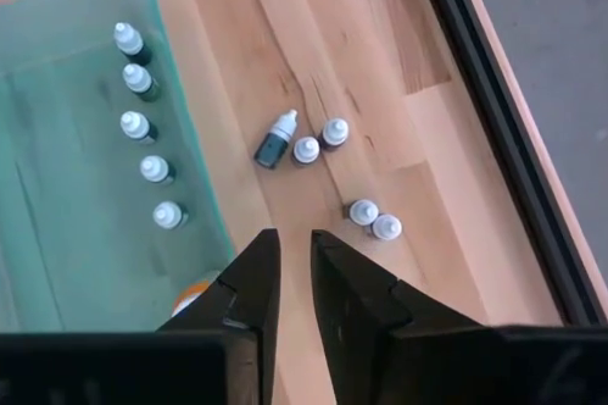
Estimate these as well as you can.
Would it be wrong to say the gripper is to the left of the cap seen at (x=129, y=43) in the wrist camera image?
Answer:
Yes
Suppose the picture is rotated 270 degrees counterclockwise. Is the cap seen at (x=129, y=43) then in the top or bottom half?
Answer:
Top
